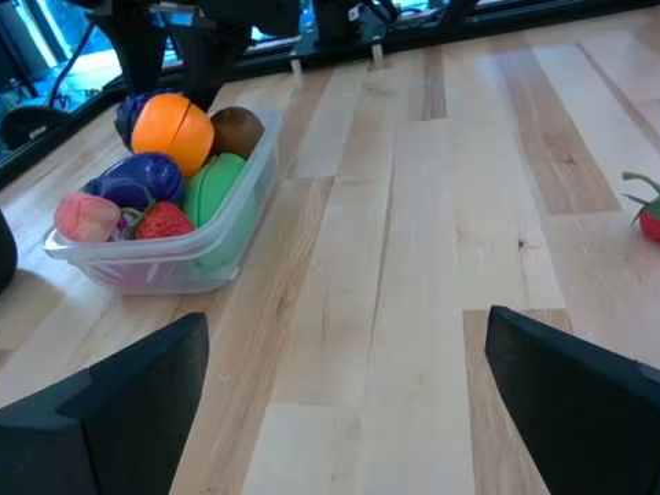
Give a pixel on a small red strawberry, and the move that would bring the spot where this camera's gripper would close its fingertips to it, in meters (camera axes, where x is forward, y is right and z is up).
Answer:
(164, 222), offset (0.129, -0.094, 0.034)

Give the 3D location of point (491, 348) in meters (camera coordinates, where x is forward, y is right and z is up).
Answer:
(0.106, 0.038, -0.024)

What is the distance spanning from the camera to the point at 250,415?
7.88 inches

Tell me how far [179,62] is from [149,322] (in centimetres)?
57.5

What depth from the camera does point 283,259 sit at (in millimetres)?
286

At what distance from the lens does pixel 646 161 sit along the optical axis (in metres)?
0.292

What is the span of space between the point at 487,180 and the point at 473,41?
1.031 ft

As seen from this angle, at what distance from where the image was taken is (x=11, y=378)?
0.247 meters

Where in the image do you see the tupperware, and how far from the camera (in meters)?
(237,227), 0.270 meters

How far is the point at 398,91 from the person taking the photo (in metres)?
0.474

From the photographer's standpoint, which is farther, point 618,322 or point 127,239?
point 127,239

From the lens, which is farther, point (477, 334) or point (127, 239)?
point (127, 239)

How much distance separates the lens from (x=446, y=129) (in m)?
0.381

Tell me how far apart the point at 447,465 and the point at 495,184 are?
196 millimetres

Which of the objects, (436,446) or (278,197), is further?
(278,197)

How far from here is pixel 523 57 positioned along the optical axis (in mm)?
476

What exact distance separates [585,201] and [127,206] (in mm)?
272

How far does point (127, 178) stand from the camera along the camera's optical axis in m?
0.256

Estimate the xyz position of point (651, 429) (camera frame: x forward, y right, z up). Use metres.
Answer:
(0.063, 0.044, -0.025)
